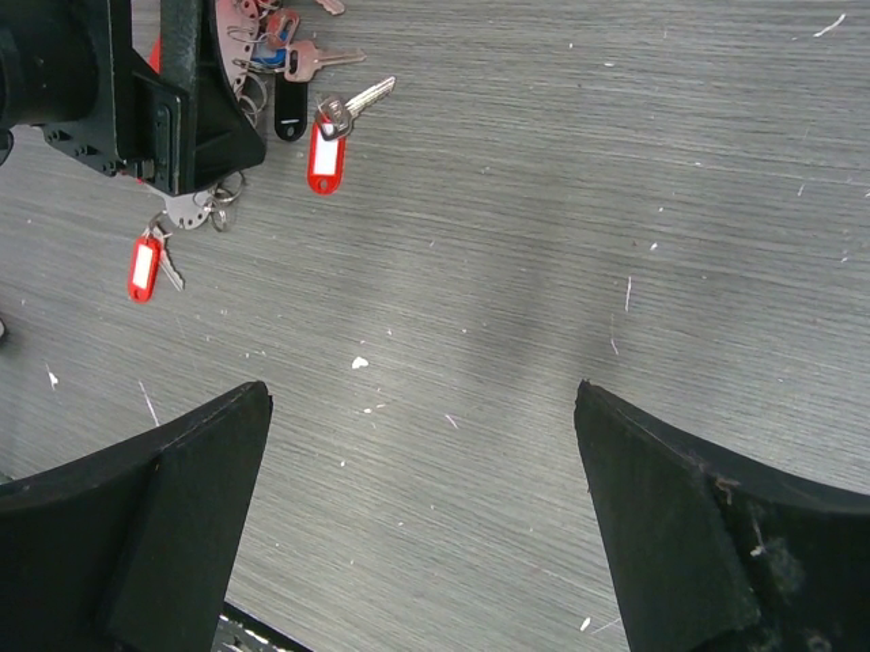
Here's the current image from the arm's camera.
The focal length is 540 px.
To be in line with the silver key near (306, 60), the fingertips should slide 7 centimeters left.
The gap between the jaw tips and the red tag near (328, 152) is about 21 centimeters.
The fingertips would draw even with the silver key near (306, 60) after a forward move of 24 centimeters.
